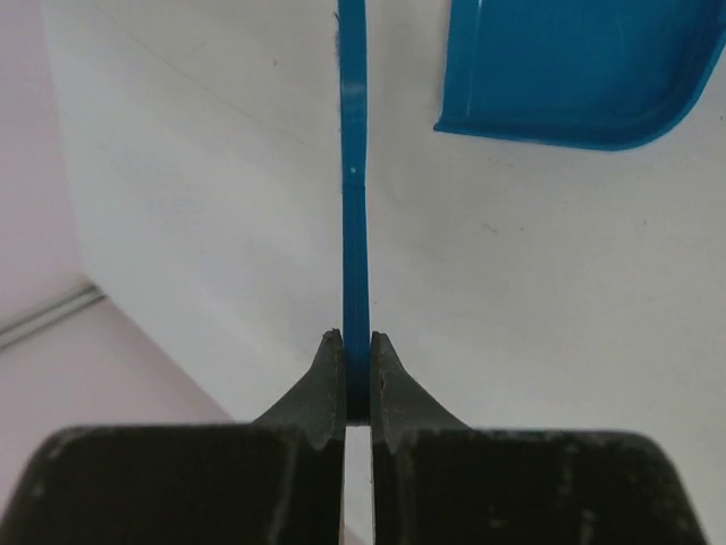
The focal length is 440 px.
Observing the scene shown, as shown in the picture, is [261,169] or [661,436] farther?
[261,169]

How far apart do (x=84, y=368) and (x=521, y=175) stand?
664mm

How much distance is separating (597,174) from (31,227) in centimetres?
63.2

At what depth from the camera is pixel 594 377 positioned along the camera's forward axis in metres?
0.27

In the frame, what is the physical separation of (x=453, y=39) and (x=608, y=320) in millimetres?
172

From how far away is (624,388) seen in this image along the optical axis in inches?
10.28

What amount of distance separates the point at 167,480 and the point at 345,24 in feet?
0.49

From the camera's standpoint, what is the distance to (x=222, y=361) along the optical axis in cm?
54.1

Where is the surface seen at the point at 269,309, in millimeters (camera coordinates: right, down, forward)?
(-94, 32, 429)

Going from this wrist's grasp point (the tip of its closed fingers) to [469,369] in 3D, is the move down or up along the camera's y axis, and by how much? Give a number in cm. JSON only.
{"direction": "down", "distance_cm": 5.0}

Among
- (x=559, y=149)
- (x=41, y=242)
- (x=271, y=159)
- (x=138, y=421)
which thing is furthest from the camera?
(x=138, y=421)

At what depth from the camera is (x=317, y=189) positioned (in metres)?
0.32

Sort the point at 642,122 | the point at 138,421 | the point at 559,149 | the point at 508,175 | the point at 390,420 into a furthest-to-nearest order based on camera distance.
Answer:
the point at 138,421, the point at 508,175, the point at 559,149, the point at 642,122, the point at 390,420

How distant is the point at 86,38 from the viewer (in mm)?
387

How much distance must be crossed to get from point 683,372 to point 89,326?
74.6 cm

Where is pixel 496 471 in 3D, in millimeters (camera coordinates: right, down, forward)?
(10, 15, 33)

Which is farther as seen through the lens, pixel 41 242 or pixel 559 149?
pixel 41 242

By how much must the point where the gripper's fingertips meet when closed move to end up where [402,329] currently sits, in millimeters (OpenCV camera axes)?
(29, 23, 192)

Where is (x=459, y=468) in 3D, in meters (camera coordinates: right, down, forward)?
(0.007, 0.014, 0.033)

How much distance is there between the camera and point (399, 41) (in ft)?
0.77

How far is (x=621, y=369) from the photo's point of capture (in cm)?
25.7

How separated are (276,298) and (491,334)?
20.6 centimetres

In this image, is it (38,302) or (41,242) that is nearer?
(41,242)

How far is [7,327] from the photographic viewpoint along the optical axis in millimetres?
621

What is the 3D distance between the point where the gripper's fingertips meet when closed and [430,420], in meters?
0.11

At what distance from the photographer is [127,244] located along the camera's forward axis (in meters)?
0.53

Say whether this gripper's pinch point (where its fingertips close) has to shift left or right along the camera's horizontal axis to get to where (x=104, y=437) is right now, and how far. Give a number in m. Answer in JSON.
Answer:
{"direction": "left", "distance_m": 0.019}
